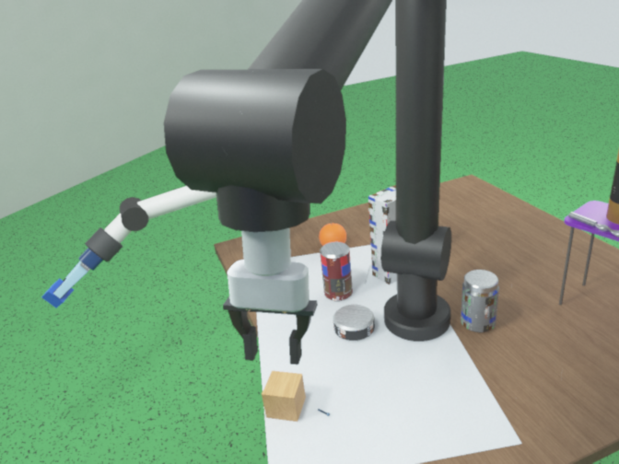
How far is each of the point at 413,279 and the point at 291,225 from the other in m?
0.62

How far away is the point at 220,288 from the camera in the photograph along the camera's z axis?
2.46 metres

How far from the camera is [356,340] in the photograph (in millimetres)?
1048

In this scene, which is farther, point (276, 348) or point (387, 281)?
point (387, 281)

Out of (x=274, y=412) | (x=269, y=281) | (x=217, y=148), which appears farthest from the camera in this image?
(x=274, y=412)

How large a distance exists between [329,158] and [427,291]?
25.48 inches

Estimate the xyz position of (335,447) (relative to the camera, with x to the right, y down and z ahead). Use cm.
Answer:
(4.2, 34.5, 83.5)

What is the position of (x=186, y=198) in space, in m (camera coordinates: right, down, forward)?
(-0.281, -0.077, 1.194)

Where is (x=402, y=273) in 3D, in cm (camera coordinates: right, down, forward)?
(17.8, 8.1, 100.5)

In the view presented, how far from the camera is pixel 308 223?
60.22 inches

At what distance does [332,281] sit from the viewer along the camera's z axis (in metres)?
1.15

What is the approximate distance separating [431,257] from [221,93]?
0.64 m

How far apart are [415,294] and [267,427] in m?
0.37

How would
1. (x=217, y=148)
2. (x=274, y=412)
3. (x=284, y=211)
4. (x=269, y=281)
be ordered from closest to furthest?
(x=217, y=148)
(x=284, y=211)
(x=269, y=281)
(x=274, y=412)

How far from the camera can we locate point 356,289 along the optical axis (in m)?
1.21

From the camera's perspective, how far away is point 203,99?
0.39 m

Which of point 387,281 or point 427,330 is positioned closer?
point 427,330

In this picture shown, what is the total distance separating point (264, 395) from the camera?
0.88 metres

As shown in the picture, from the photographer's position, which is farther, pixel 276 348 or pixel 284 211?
pixel 276 348

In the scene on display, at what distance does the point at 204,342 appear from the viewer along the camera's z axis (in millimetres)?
2125

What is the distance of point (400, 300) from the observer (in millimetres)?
1046

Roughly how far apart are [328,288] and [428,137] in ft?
1.43

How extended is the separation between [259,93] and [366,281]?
900mm
